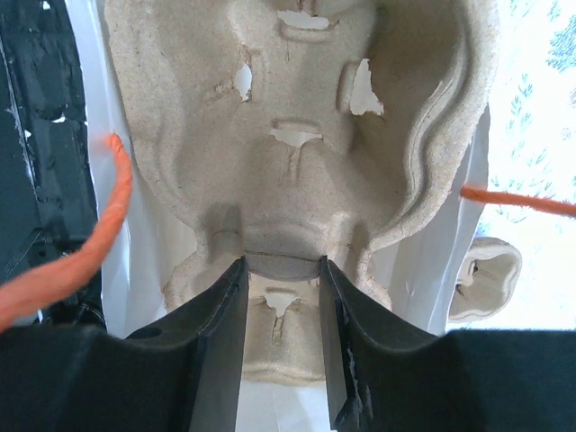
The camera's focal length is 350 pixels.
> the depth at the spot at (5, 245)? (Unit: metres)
Approximately 0.360 metres.
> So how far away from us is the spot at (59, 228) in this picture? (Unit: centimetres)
It's 36.4 centimetres away.
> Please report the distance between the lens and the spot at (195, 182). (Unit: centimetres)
Maybe 13.5 centimetres.
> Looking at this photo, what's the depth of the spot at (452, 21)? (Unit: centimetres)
It's 9.2 centimetres away.
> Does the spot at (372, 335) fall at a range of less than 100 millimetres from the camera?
Yes.
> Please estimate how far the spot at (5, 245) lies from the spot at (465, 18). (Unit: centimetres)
I'd say 43.8 centimetres.
